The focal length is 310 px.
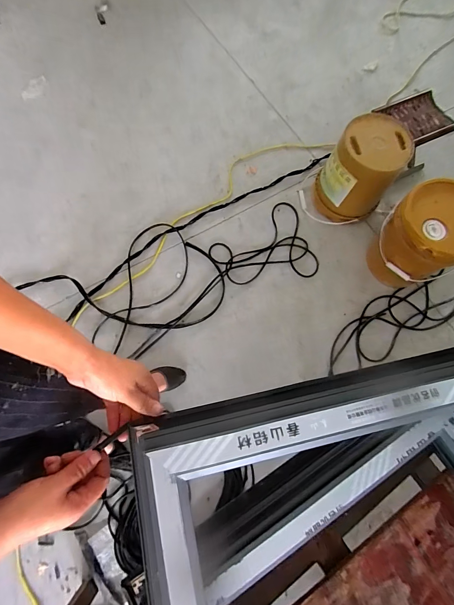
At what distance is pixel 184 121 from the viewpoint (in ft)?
5.46

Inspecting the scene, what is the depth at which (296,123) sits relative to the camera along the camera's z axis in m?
1.60

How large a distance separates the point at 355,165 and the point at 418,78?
107.5 cm

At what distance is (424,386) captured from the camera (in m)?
0.38

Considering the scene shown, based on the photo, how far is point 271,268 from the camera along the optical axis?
1.40 meters

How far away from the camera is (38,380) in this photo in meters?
0.48

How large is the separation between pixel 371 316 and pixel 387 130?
0.72 meters

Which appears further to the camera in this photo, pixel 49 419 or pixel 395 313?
pixel 395 313

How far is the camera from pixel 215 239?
1.42 meters

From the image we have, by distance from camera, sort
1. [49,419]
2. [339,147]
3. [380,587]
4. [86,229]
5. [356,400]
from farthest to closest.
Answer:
[86,229], [339,147], [49,419], [380,587], [356,400]

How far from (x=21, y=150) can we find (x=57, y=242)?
0.56 metres

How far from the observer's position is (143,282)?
4.431 ft

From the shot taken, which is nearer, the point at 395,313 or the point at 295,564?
the point at 295,564

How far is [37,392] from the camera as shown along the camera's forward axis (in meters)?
0.49

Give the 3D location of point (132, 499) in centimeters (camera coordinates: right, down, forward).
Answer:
(-33.2, 69.0, 109.9)

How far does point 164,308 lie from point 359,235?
0.94 m

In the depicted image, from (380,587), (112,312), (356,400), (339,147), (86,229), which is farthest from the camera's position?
(86,229)

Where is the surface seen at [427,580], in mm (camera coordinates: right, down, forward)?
(284, 394, 445)

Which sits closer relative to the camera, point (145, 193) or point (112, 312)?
point (112, 312)

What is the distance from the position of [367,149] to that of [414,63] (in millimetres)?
1129

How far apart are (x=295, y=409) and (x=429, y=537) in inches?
12.88

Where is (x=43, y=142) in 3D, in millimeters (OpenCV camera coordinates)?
(-914, -798, 1558)

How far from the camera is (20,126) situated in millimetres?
1570
